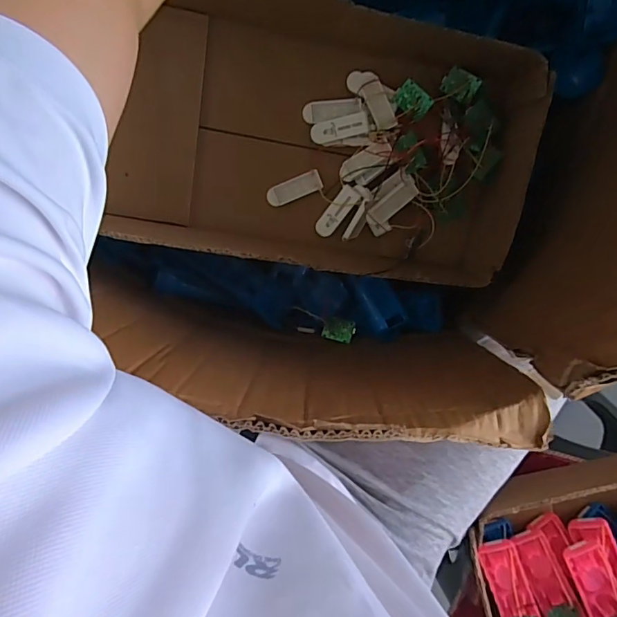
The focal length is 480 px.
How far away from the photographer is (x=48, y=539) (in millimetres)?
100

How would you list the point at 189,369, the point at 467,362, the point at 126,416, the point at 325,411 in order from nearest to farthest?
the point at 126,416, the point at 325,411, the point at 189,369, the point at 467,362

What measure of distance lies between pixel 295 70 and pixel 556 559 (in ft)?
1.970

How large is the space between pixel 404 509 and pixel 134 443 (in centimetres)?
37.5

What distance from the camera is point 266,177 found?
1.663ft

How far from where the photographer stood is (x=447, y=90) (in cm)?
48.9

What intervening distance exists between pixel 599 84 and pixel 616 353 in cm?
36.9

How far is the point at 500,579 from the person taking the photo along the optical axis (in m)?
0.553

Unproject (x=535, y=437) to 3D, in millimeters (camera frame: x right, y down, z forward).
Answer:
(147, 84, 315)

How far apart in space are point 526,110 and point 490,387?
27.7 cm

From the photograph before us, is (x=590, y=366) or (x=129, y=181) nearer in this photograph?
(x=590, y=366)

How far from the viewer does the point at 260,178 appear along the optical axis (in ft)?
1.661

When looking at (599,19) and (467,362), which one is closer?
(467,362)

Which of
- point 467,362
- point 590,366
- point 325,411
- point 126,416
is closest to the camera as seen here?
point 126,416

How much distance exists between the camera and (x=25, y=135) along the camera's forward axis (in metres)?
0.149

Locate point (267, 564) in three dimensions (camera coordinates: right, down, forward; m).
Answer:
(-0.017, 0.107, 0.202)

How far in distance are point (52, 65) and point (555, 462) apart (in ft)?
2.157

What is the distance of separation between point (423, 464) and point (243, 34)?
0.450 m

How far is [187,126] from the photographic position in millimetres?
477

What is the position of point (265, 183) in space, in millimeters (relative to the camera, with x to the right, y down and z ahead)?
(-45, -131, 508)

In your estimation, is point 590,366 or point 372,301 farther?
point 372,301

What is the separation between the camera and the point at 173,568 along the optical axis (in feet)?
0.429

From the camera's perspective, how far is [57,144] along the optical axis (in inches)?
6.31
